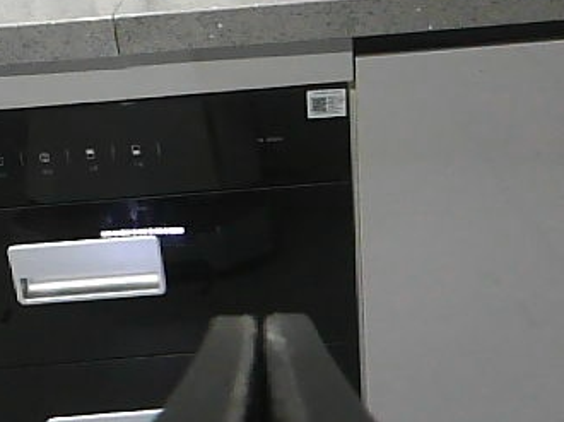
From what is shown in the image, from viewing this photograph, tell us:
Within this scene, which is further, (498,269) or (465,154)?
(498,269)

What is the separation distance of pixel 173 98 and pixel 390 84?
0.714ft

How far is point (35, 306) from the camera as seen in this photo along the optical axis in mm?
970

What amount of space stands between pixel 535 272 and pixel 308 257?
0.251 m

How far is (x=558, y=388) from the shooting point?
104.3 cm

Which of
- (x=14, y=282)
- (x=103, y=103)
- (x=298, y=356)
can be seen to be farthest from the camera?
(x=14, y=282)

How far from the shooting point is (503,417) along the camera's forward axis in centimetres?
106.4

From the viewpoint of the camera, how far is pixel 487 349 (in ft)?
3.321

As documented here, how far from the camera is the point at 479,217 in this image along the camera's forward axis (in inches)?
36.56

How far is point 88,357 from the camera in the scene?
100.6 centimetres

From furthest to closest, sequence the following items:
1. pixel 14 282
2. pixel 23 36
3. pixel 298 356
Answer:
pixel 14 282 > pixel 23 36 > pixel 298 356

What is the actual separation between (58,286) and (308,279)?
0.278 m

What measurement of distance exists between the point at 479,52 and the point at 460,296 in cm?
28.7

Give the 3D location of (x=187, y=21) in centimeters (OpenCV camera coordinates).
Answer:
(-9.0, -17.9, 80.3)

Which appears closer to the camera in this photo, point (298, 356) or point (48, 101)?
point (298, 356)

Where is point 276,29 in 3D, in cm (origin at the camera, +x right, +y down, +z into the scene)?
(-0.6, -17.2, 80.9)

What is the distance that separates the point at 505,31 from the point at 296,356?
78.5 centimetres

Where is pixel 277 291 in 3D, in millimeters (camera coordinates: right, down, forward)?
(-5, 90, 970)

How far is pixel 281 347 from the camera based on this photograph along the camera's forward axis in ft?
0.351

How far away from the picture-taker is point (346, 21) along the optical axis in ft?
2.651

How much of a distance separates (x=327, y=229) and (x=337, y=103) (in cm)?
14.7

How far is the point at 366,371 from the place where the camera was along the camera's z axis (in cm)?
102.6
